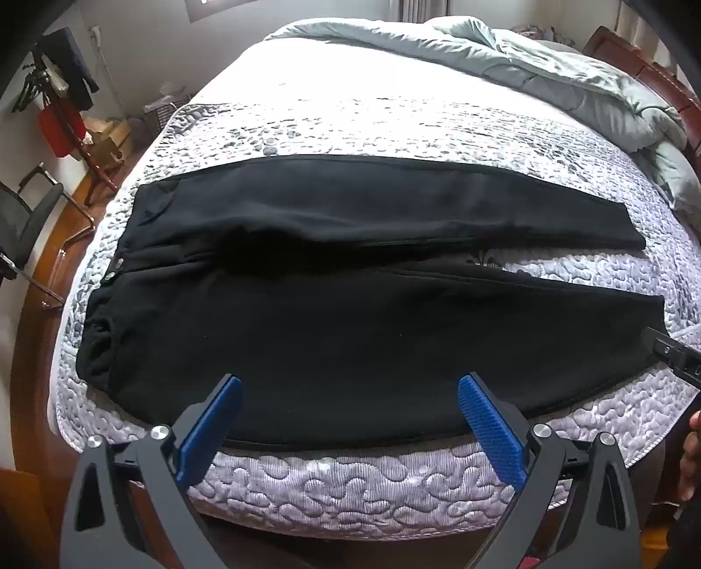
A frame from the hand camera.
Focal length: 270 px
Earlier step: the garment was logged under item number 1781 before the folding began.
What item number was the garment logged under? Item number 1781.
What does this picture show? A pair of black pants lies on a bed with a quilted grey cover, with two blue-padded gripper fingers in front and a chair and clothes rack in the background.
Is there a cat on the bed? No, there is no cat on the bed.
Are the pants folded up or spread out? They are spread out with the legs extended.
Camera-to-surface at (123, 266) range? 27 cm
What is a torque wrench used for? It is used to tighten a bolt or nut to a set torque.
